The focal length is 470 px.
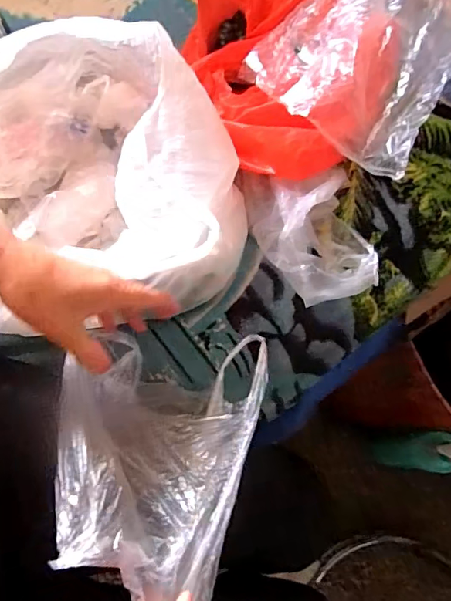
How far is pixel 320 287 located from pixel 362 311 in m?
0.109

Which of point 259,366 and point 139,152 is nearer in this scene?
point 139,152

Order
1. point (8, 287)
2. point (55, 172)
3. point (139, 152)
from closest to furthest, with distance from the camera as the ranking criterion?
point (8, 287), point (139, 152), point (55, 172)

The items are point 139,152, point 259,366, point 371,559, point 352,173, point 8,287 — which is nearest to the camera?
point 8,287

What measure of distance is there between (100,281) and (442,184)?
448 millimetres

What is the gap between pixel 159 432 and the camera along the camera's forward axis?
0.418 metres

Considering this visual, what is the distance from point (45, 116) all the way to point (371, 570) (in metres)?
0.932

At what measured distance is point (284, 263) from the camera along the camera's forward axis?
0.490 metres

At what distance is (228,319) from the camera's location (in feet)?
1.780

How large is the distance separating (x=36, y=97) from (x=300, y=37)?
29.7 centimetres

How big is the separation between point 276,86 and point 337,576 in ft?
2.792

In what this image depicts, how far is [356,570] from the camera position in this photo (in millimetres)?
907

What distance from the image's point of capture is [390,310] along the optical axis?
58.6 cm

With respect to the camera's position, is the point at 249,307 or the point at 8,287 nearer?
the point at 8,287

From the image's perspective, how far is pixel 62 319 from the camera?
349mm

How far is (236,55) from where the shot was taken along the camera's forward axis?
22.11 inches

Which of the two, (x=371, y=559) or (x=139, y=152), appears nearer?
(x=139, y=152)

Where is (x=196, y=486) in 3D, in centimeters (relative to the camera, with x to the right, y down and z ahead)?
(-2.4, 15.2, 39.2)

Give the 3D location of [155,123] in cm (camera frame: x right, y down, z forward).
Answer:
(-5.9, -15.0, 39.0)

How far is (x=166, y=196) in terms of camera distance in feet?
1.403

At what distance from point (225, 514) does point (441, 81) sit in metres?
0.471

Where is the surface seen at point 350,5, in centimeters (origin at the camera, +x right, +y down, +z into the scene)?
(13.2, -31.4, 50.0)

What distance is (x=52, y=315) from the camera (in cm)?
34.5
